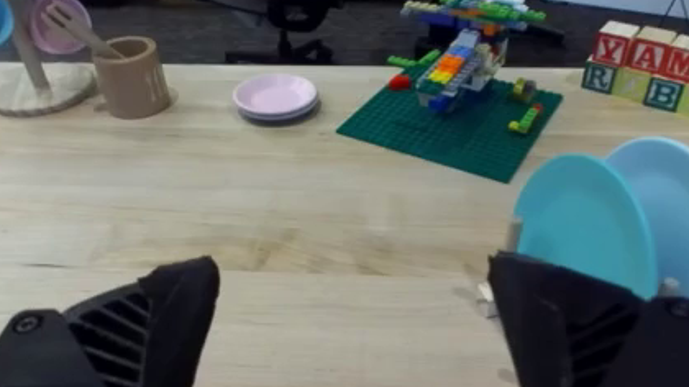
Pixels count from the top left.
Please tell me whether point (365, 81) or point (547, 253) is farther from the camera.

point (365, 81)

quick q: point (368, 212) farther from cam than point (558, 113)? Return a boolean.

false

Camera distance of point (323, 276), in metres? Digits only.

0.397

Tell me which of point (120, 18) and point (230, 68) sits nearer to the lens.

point (230, 68)

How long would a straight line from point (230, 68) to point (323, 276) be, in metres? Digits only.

0.334

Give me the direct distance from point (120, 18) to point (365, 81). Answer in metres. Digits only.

2.823

